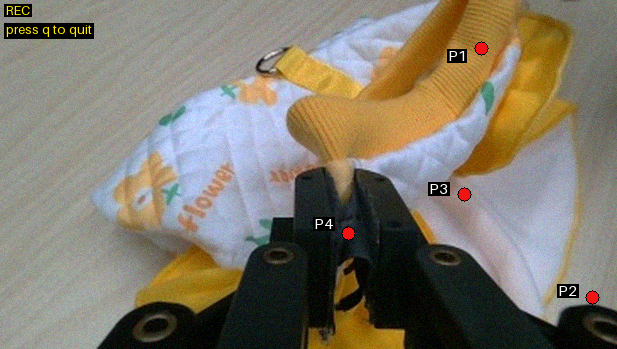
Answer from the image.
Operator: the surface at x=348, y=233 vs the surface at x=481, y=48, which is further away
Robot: the surface at x=481, y=48
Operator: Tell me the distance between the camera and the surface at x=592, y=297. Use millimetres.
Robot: 166 millimetres
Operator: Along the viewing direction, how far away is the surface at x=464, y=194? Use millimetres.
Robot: 192 millimetres
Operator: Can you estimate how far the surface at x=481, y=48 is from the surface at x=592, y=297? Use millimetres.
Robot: 130 millimetres
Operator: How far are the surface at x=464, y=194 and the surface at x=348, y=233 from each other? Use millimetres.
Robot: 127 millimetres
